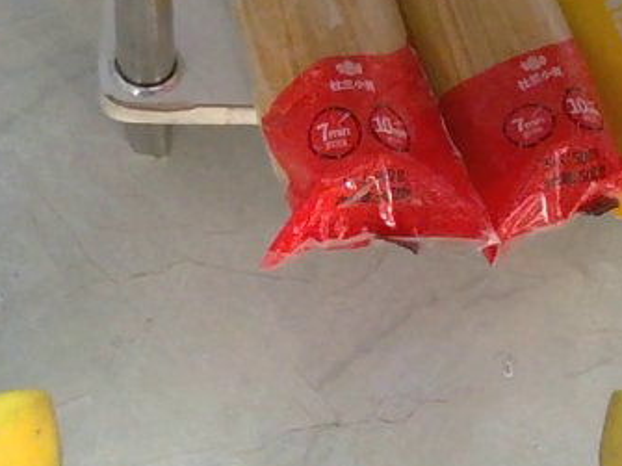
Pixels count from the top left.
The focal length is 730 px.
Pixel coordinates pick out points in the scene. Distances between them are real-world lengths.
How far is the point at 108,359 located from the point at 336,64?
Answer:
Approximately 6.4in.
I'm wondering how far the point at 583,123 is from the point at 0,207.
Answer:
Looks like 10.3in.
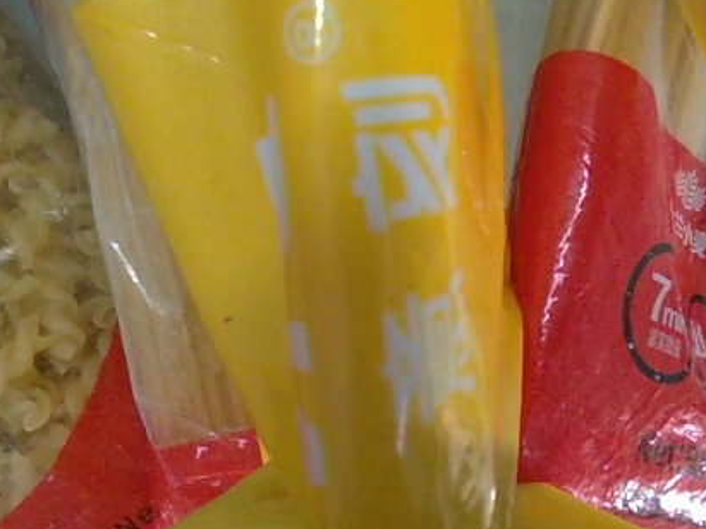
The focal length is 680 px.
How far is the point at 545,385 located from the point at 23,284?
Answer:
Approximately 3.6in.
I'm wondering how far the point at 234,225 is from the point at 332,524.
Answer:
Looks like 1.3in.
